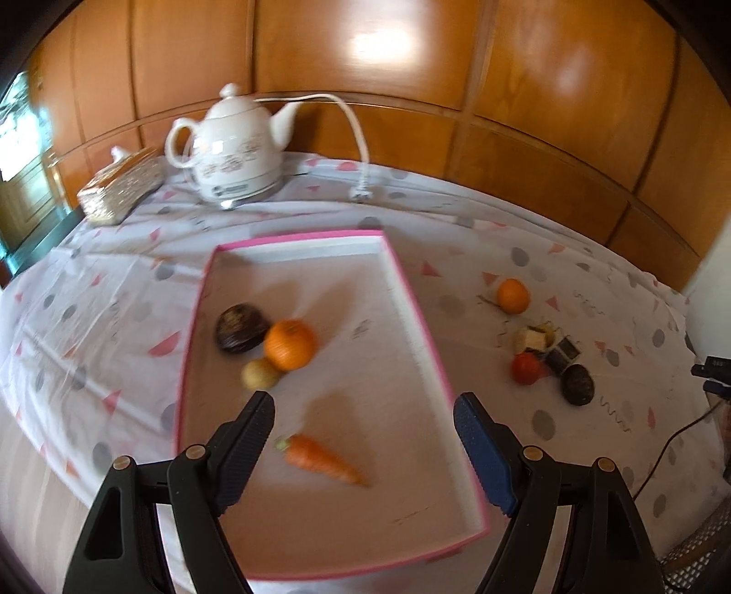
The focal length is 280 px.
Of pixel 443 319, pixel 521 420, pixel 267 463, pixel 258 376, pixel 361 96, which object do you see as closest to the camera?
pixel 267 463

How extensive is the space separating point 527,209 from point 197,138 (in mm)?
574

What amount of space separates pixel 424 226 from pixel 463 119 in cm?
22.6

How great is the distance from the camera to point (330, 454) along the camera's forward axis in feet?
0.540

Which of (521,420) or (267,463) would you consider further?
(521,420)

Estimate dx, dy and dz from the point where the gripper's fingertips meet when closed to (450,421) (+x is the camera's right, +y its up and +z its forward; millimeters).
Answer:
(60, -35, 48)

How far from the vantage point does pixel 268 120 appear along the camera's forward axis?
325 millimetres

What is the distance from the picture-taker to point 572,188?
370mm

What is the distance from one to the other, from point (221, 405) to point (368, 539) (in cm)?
14.3

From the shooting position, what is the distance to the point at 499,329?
273mm

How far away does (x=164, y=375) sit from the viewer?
198 millimetres

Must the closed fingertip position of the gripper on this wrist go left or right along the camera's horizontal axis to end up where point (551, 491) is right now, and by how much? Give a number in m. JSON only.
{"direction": "right", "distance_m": 0.050}

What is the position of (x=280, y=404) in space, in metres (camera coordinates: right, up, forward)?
(-0.062, -0.063, 0.196)

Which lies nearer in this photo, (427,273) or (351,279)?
(351,279)

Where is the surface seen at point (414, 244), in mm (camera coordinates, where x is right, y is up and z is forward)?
(63, 93, 338)

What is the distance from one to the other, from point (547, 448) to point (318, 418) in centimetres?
19.9

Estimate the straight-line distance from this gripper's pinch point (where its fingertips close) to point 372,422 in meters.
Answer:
0.075

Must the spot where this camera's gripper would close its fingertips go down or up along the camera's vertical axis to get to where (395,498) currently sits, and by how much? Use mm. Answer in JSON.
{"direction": "down", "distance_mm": 85}

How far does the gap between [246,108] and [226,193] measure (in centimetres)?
13.8

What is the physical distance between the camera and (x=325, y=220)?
321 mm

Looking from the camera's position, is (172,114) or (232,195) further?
(172,114)

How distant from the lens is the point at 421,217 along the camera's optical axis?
0.341 metres

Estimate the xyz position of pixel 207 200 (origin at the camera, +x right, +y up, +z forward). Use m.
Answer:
(-0.252, 0.191, 0.372)

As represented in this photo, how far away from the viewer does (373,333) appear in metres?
0.245

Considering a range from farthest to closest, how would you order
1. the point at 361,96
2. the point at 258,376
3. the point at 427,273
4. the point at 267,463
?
the point at 361,96 → the point at 427,273 → the point at 258,376 → the point at 267,463

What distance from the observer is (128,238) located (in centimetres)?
32.2

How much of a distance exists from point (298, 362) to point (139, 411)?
153 mm
